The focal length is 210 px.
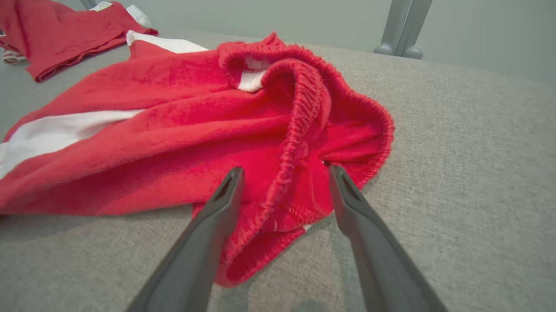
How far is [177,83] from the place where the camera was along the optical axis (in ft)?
0.507

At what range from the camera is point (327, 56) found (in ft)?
0.811

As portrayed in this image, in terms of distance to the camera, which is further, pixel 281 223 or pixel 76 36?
pixel 76 36

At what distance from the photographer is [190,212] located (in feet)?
0.428

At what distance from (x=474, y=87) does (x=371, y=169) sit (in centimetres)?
16.1

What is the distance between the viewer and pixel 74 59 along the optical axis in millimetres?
274

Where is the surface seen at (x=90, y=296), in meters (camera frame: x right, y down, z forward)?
(-0.101, 0.076, 0.110)

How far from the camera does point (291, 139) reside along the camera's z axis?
98mm

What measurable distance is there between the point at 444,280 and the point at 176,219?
14.6 cm

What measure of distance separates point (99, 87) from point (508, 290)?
0.267 metres

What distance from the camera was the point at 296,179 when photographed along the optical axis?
113 millimetres

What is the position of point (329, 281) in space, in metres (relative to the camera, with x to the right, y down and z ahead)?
(0.026, 0.062, 0.104)

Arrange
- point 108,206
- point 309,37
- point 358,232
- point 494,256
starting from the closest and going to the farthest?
point 358,232 < point 494,256 < point 108,206 < point 309,37

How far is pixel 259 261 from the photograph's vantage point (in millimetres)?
107

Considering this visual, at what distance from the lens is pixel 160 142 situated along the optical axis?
0.380 ft

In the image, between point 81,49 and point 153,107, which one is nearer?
point 153,107

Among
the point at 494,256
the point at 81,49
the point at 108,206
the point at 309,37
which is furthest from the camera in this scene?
the point at 309,37

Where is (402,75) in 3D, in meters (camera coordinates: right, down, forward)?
(0.123, -0.080, 0.209)

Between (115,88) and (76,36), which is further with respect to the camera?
(76,36)

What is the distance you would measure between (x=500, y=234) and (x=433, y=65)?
0.613 feet

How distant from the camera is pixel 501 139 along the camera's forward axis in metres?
0.147

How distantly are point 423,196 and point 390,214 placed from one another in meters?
0.025

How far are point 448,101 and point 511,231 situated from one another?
0.112 meters
